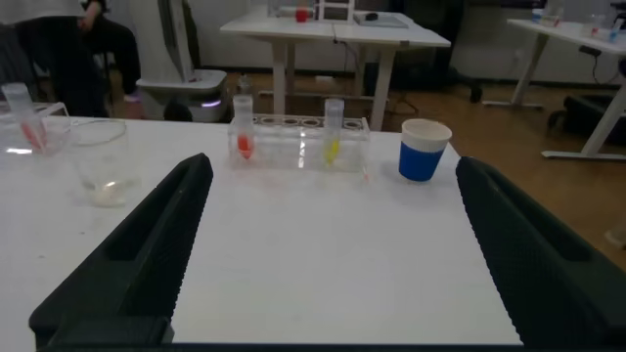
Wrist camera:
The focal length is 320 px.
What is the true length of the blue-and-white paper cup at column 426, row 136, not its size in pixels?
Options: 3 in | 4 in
4 in
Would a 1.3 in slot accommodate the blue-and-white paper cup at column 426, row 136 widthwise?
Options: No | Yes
No
